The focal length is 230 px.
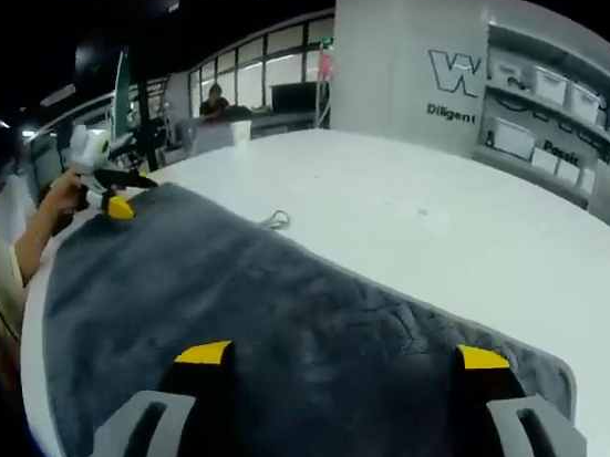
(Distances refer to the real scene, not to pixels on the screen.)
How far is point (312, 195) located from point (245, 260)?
0.17 meters

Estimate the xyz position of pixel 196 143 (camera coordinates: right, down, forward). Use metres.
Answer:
(-1.450, -1.120, 2.718)

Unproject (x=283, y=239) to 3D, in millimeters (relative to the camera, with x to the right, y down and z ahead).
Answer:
(-23, 12, 252)

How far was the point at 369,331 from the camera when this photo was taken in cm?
14.6

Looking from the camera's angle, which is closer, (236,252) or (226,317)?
(226,317)

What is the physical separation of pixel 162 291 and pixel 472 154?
2.57 m

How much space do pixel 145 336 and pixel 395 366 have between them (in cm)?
18.6

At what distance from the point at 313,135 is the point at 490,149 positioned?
5.108ft

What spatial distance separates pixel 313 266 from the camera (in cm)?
21.1

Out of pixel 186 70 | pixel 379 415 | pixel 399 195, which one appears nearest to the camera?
pixel 379 415

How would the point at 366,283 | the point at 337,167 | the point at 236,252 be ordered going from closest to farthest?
the point at 366,283
the point at 236,252
the point at 337,167

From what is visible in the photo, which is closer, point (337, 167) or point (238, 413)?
point (238, 413)

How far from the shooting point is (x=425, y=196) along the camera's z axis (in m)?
0.35

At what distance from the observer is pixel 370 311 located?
0.16 metres

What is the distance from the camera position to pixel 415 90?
6.446 ft

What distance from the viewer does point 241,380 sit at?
0.12 metres

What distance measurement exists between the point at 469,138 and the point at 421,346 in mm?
2484

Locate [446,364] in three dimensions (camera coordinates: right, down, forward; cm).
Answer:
(9.0, 8.9, 11.3)

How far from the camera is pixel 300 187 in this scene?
38.7cm

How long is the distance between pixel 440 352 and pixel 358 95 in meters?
2.73

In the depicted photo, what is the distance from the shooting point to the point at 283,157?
0.57m

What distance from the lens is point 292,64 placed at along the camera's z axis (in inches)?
129.96

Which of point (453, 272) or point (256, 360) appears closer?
point (256, 360)
